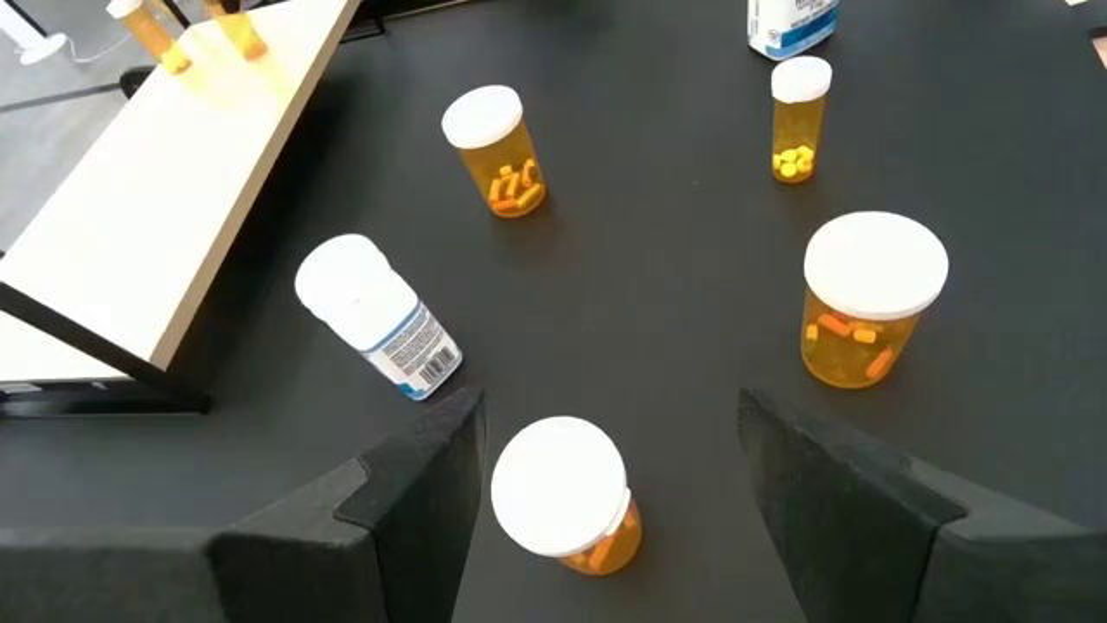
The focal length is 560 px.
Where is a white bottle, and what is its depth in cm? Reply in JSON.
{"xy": [358, 296], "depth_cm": 23.8}
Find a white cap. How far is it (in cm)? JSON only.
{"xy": [877, 260], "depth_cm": 19.8}
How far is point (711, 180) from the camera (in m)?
0.325
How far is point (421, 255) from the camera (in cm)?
35.5
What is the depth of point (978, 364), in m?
0.233
